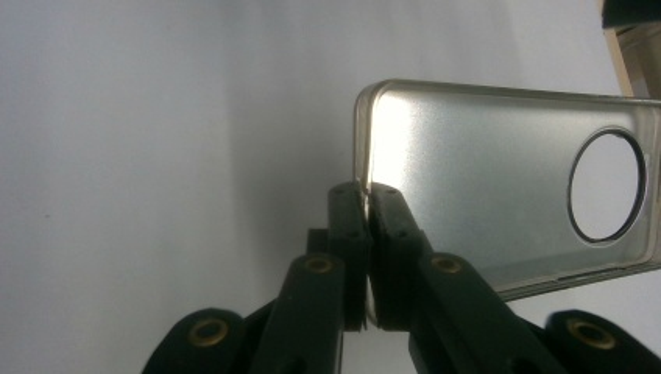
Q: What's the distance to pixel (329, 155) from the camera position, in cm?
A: approx. 18 centimeters
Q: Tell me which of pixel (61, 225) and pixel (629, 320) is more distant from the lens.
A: pixel (629, 320)
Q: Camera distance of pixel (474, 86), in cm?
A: approx. 10 centimeters
